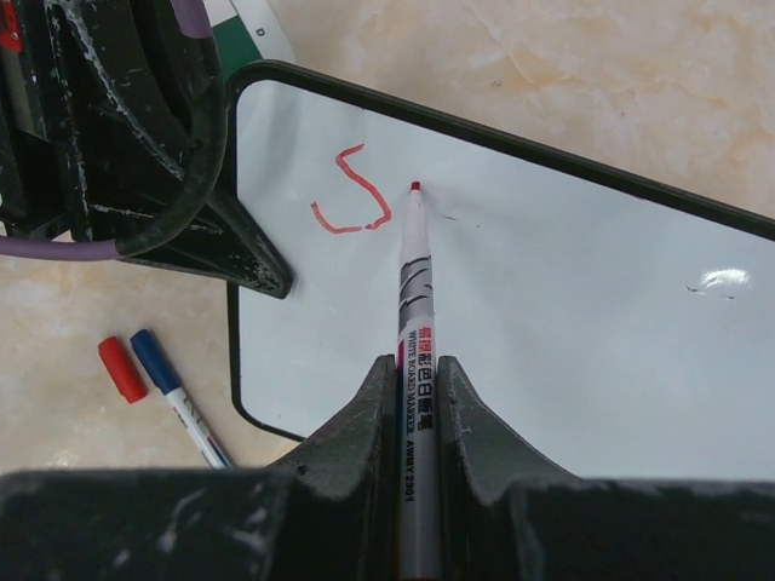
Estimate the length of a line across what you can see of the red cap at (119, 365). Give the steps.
Actual size: about 4.2 cm
Edge pixels: (105, 339), (138, 400)
Size in the image = sqrt((138 - 105)^2 + (400 - 339)^2) = 69 px
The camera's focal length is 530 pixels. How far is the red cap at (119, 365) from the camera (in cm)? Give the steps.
Distance from the camera = focal length * actual size / size in the image = 530 * 4.2 / 69 = 32.3 cm
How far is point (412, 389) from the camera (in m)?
0.12
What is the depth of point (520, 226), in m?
0.19
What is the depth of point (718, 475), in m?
0.25
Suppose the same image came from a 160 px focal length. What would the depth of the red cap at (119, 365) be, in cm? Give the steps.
Distance from the camera = focal length * actual size / size in the image = 160 * 4.2 / 69 = 9.7 cm
